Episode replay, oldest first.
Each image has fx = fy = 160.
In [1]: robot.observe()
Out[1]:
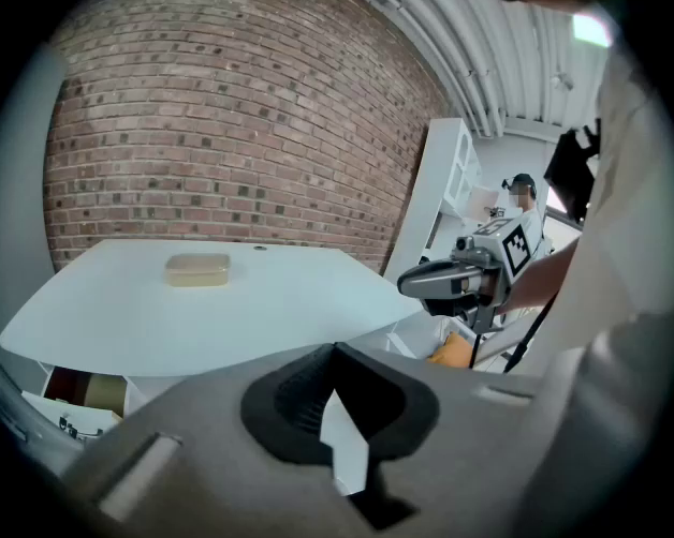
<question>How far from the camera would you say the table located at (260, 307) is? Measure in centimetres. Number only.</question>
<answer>34.9</answer>
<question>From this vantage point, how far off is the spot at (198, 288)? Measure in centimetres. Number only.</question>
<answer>32.6</answer>
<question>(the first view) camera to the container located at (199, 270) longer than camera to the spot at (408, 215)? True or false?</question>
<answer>False.</answer>
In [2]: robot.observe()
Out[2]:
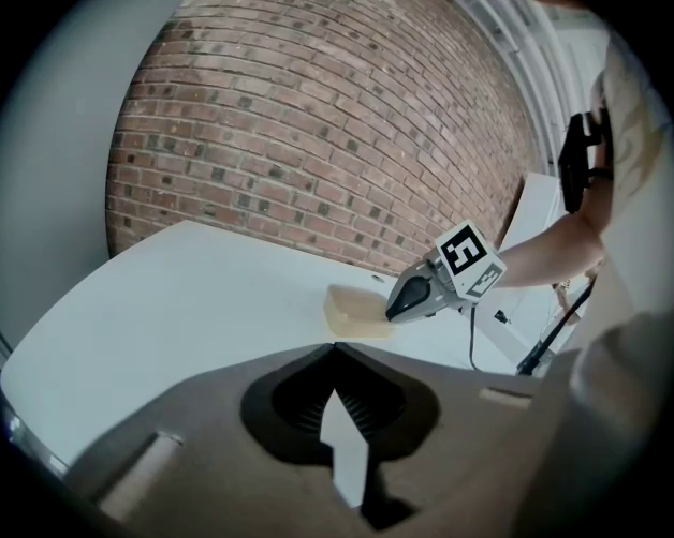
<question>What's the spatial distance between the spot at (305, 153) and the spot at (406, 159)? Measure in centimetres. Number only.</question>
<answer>38.0</answer>
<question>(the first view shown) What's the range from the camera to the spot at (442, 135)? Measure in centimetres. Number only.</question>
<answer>89.8</answer>
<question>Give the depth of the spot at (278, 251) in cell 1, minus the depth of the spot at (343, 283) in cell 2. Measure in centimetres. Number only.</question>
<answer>20.8</answer>
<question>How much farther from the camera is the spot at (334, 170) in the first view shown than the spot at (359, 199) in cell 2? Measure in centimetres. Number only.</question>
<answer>23.6</answer>
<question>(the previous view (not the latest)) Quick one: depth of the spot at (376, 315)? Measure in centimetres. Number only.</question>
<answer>45.0</answer>
